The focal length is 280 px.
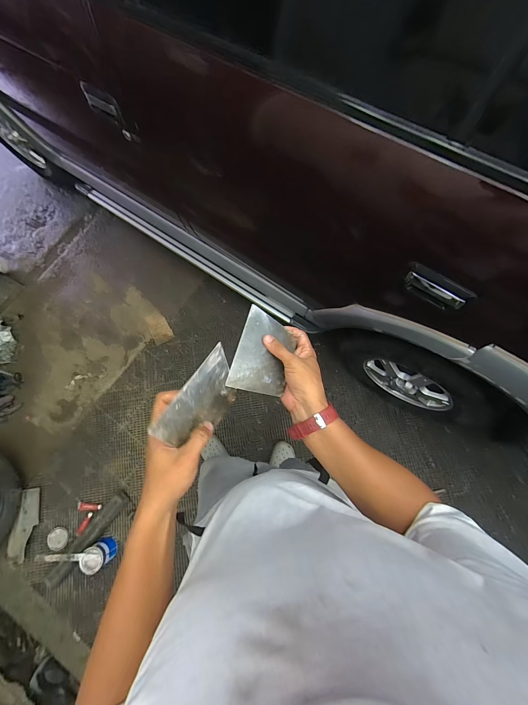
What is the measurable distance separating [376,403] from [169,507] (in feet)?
4.434

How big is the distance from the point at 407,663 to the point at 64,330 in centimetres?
197.9

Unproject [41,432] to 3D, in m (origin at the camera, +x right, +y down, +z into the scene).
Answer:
(-1.272, 0.459, 1.588)

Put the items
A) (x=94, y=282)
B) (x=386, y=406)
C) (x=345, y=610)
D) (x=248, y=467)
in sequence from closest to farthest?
1. (x=345, y=610)
2. (x=248, y=467)
3. (x=386, y=406)
4. (x=94, y=282)

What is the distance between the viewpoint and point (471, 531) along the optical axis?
0.323m

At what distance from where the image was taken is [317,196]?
109.3cm

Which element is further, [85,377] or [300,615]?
[85,377]

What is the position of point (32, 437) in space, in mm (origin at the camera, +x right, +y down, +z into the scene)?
(-1322, 483, 1584)

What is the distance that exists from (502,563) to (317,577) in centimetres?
19.1

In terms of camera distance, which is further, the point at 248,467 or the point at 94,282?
the point at 94,282

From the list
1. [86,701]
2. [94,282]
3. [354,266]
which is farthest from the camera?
[94,282]

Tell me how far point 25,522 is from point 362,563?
1814 mm

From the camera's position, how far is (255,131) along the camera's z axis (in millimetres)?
1120

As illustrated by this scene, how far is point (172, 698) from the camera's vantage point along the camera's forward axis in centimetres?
19.6

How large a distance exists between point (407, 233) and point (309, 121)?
0.632 meters

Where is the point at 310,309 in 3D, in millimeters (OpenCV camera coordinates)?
(189, -173, 1132)

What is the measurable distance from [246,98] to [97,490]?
6.149 feet

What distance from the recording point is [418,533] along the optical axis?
33.9 cm

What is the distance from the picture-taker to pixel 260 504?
418mm

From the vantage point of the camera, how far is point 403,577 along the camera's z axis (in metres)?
0.236

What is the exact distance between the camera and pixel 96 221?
5.936 feet

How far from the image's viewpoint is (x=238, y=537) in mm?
354

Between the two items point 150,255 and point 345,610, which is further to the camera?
point 150,255
